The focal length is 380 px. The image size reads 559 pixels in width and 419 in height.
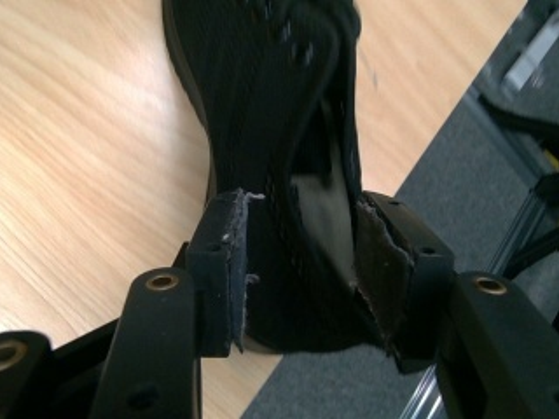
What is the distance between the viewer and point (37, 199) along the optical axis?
19.4 centimetres

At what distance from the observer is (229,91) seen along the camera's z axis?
0.557 feet

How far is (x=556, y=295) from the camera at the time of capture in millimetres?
1223

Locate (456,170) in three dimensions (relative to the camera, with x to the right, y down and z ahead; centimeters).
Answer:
(52.9, -11.8, 114.0)

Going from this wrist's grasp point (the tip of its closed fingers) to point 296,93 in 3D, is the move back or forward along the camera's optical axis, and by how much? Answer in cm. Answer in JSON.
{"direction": "forward", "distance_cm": 4.2}

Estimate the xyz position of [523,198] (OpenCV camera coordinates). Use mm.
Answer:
(780, -37, 1223)

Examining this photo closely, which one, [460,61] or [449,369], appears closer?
[449,369]

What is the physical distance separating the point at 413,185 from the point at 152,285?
1087 millimetres

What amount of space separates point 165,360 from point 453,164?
1219mm

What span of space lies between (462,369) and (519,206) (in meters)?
1.360

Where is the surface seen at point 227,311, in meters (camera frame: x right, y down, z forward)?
(-0.011, 0.021, 0.077)

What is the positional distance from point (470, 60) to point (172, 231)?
0.281m

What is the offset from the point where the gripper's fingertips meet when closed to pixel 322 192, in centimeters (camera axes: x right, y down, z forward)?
(1.2, -1.4, 5.5)

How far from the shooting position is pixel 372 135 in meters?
0.274

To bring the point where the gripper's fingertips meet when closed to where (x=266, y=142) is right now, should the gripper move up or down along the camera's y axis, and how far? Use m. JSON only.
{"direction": "up", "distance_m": 0.035}

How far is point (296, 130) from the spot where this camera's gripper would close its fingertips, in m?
0.058

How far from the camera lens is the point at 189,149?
22.6 centimetres

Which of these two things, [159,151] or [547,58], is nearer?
[159,151]

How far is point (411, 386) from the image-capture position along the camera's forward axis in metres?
1.013

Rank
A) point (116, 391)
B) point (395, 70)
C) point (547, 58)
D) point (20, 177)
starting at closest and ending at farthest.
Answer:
point (116, 391)
point (20, 177)
point (395, 70)
point (547, 58)

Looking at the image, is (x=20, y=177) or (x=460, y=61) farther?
(x=460, y=61)

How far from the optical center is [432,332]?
7.8 cm

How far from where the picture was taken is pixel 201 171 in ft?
0.742

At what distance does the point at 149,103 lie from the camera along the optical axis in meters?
0.221

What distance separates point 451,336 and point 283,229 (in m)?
0.097

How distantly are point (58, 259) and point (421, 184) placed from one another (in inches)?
40.92

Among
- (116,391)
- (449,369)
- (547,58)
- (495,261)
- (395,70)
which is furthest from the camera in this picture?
(547,58)
